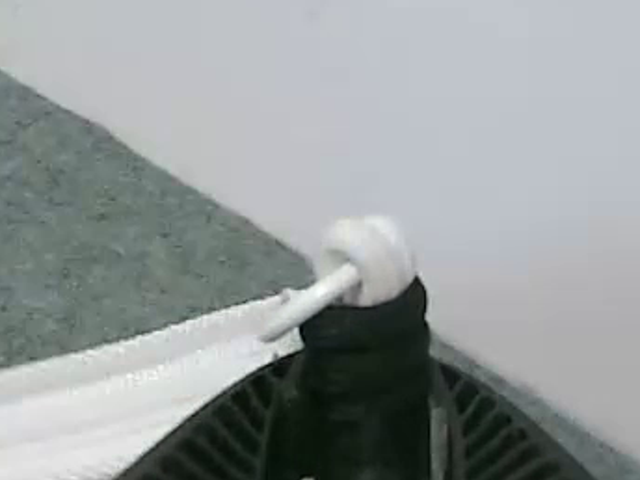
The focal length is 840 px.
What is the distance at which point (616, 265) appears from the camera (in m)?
0.417

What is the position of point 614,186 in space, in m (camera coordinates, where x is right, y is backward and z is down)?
(0.143, -0.393, -0.026)

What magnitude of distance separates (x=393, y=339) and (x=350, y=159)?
1.167ft

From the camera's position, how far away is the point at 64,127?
1.736ft

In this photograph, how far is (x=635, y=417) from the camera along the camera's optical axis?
18.22 inches

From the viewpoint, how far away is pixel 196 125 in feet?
1.708

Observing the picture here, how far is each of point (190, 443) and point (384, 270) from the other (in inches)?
1.47

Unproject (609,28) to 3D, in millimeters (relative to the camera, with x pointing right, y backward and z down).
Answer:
(126, -352, -92)

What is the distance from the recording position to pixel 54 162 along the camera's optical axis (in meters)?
0.509

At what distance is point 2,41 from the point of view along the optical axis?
566 mm

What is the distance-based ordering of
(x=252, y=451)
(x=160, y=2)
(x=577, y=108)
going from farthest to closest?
(x=160, y=2), (x=577, y=108), (x=252, y=451)

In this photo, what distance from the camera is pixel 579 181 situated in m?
0.401

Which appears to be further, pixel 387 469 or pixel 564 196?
pixel 564 196

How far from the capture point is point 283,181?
506mm

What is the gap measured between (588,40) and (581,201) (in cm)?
8.5

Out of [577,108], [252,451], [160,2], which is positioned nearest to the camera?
[252,451]

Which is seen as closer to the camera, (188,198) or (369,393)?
(369,393)

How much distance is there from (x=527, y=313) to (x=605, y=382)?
0.059 m

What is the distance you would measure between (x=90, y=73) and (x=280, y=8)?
0.156 meters

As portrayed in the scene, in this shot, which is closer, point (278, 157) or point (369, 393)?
point (369, 393)

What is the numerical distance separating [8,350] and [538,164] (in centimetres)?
26.9

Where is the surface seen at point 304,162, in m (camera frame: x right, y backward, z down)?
(-0.009, -0.491, -0.045)

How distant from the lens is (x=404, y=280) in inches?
4.95
